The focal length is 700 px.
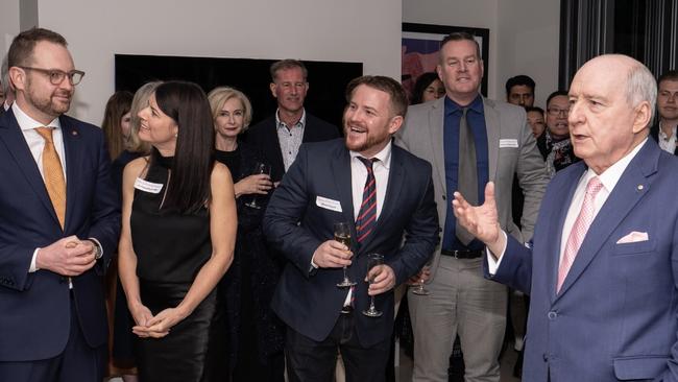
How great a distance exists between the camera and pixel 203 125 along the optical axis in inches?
114

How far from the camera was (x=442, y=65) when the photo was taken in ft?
11.7

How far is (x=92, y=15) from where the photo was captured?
496cm

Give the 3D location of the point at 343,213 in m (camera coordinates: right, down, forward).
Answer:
(0.02, 0.10, 2.99)

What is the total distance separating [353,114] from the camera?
3.08 m

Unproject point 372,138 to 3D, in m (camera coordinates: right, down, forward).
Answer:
(0.15, -0.23, 3.05)

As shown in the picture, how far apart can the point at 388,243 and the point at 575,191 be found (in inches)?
39.7

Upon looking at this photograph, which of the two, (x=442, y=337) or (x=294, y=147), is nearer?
(x=442, y=337)

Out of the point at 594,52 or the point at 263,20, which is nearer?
the point at 263,20

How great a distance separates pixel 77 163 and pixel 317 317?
1167 mm

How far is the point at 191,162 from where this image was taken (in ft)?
9.38

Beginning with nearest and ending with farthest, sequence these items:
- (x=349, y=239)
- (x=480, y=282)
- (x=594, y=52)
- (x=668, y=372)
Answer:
(x=668, y=372) < (x=349, y=239) < (x=480, y=282) < (x=594, y=52)

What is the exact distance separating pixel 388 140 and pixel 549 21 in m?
4.80

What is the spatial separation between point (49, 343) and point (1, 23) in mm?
3878

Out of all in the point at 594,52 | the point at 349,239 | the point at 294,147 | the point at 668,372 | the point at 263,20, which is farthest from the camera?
the point at 594,52

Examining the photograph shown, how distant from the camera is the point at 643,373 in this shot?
6.40 ft

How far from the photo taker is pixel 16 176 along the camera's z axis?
8.52 feet

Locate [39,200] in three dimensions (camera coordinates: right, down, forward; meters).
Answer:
(-1.13, 0.04, 2.62)

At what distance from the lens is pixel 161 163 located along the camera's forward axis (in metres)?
2.96

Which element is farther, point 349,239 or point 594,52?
point 594,52

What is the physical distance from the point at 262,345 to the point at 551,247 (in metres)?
2.27

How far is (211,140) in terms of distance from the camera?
2.93 meters

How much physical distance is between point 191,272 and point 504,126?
169 centimetres
